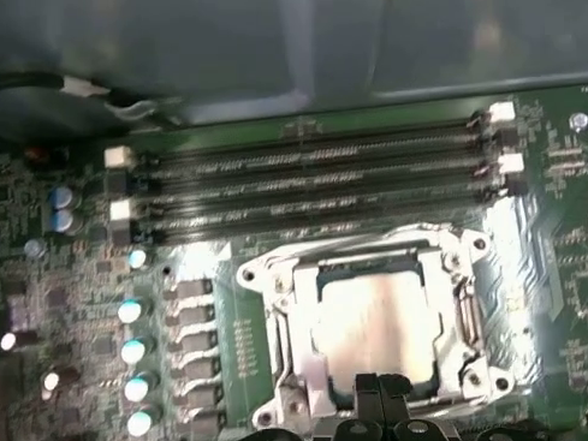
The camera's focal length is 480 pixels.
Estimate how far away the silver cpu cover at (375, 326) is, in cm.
18.7
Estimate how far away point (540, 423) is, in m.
0.19
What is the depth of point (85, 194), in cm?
19.0
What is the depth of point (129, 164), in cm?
17.6
